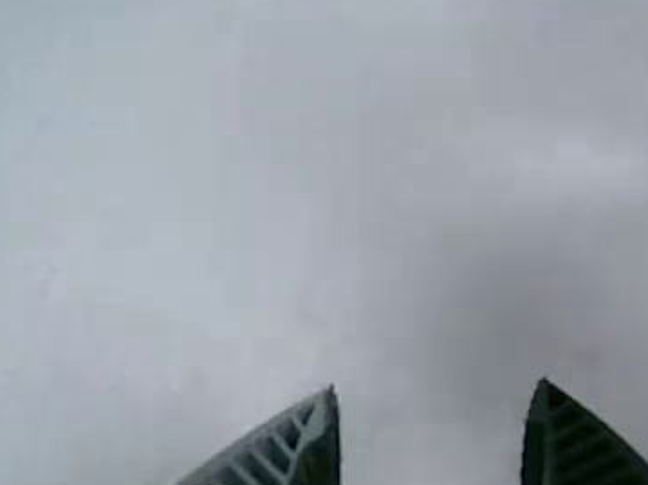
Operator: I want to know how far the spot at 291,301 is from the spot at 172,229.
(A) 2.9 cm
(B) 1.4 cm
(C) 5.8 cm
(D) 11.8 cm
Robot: C
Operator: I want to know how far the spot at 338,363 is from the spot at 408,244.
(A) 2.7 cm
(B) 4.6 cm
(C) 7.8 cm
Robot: B
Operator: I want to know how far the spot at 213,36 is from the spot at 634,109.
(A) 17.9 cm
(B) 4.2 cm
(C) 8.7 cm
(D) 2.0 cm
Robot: A
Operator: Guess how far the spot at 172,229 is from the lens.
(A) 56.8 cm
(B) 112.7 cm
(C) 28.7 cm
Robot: C
